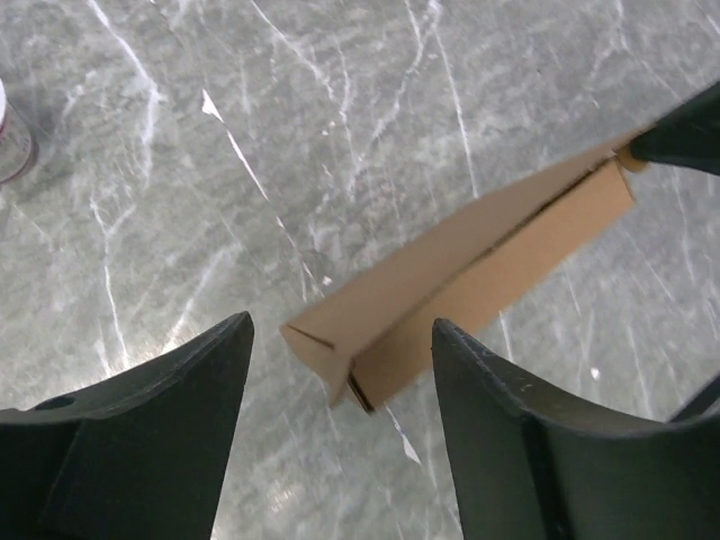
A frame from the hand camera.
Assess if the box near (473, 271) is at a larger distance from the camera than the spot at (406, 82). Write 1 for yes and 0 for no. 0
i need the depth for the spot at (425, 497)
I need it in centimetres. It's about 32.1 centimetres away.
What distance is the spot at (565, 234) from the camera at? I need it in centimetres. Maybe 23.3 centimetres.
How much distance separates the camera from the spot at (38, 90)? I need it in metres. Maybe 0.309 metres.
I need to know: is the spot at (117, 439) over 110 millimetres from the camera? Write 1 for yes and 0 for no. 0
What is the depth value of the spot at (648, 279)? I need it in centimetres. Approximately 40.9 centimetres.
